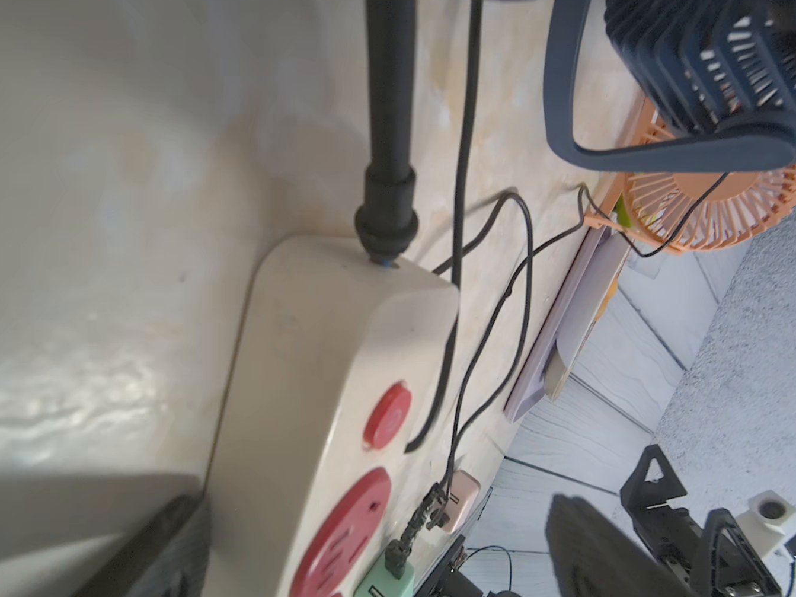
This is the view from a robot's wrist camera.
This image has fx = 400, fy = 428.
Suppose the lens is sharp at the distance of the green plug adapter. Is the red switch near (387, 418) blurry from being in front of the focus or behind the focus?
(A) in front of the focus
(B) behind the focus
(A) in front of the focus
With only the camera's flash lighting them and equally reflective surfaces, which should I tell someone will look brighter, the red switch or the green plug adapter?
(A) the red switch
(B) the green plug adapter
(A) the red switch
